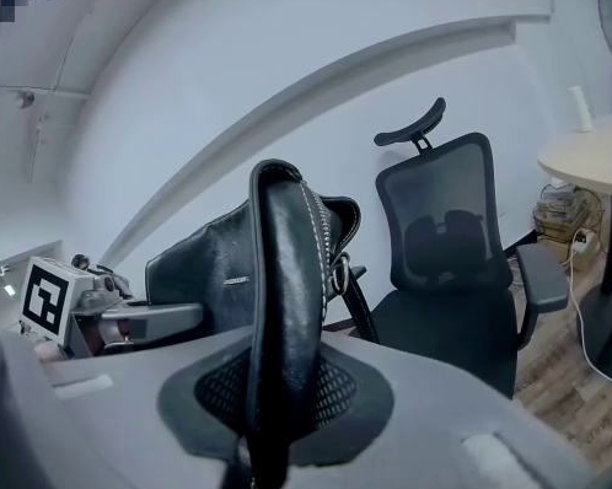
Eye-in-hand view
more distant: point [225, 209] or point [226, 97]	point [225, 209]
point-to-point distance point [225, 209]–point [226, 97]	687 mm
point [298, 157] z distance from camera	990 mm
